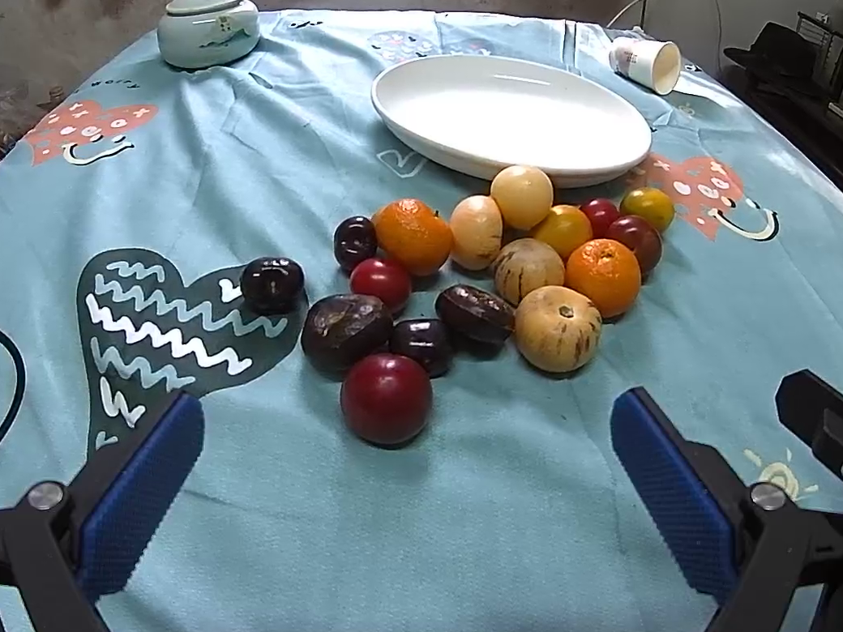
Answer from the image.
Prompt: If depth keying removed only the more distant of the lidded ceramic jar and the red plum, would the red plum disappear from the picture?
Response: No.

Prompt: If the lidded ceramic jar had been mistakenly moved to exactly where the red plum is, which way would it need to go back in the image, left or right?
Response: Left.

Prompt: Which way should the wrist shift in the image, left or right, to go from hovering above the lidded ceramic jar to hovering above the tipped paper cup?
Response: Right.

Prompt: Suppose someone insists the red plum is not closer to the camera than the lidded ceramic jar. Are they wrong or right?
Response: Wrong.

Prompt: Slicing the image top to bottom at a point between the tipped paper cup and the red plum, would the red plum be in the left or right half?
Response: Left.

